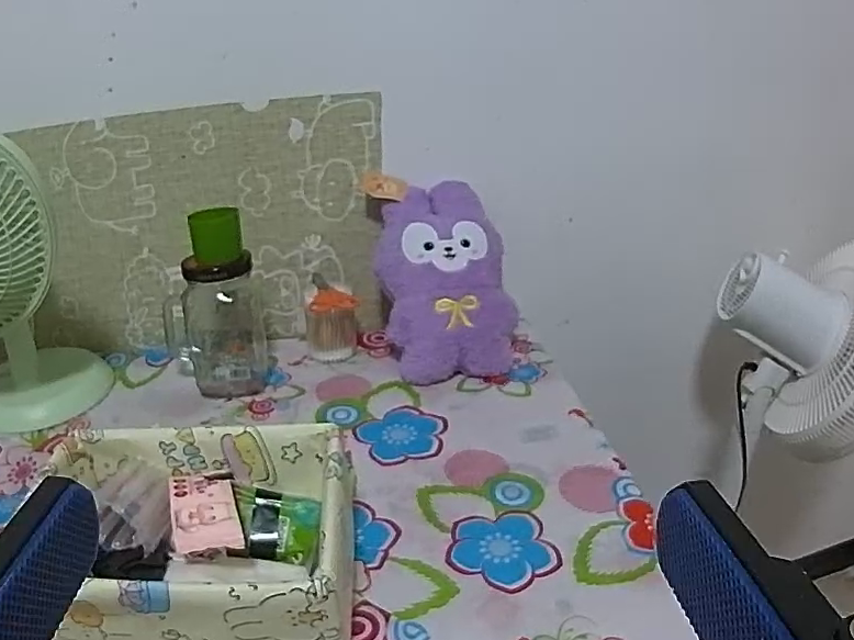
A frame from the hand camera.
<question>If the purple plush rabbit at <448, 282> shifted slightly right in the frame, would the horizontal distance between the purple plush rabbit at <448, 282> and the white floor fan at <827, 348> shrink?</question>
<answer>Yes</answer>
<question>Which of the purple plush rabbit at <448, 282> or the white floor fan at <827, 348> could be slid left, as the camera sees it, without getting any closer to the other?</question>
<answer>The purple plush rabbit</answer>
